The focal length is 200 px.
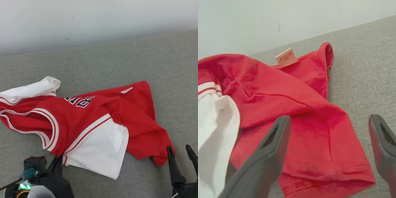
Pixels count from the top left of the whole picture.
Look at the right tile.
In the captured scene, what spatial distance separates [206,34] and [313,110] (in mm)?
567

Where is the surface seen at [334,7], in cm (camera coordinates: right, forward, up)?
(10.2, 54.8, 25.0)

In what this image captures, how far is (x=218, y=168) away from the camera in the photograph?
188mm

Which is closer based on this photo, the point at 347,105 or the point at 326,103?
the point at 326,103

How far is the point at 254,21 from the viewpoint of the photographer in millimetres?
601

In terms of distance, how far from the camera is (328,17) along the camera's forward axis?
0.565 meters

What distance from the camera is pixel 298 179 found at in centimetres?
14.5

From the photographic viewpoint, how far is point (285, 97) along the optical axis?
0.647 feet

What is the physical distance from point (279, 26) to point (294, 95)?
1.491ft

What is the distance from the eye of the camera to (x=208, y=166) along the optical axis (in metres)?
0.190

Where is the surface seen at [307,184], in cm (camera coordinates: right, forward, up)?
(0.8, 14.4, -6.4)

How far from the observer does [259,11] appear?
1.916 ft

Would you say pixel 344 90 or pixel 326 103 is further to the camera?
pixel 344 90

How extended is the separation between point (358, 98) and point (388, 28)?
19.6 centimetres

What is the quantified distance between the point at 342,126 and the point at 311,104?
0.034 m

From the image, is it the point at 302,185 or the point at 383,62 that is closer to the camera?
the point at 302,185

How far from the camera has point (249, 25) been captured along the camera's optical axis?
0.609 m
